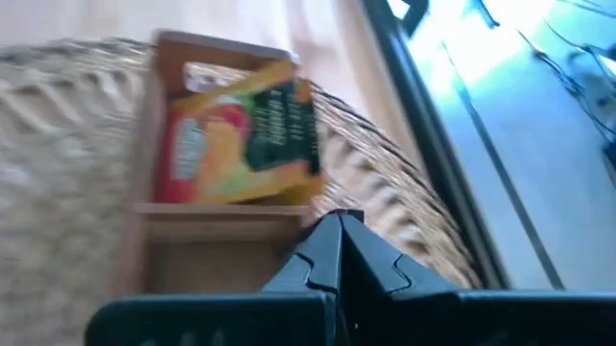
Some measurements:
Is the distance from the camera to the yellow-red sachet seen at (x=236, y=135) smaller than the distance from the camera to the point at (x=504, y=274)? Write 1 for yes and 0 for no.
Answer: 1
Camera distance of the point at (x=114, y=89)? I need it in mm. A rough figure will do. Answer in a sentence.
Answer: The point at (x=114, y=89) appears at a camera distance of 196 millimetres.
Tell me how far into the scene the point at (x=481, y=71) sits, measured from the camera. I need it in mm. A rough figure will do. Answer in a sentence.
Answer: From the lens, the point at (x=481, y=71) is about 2083 millimetres away.
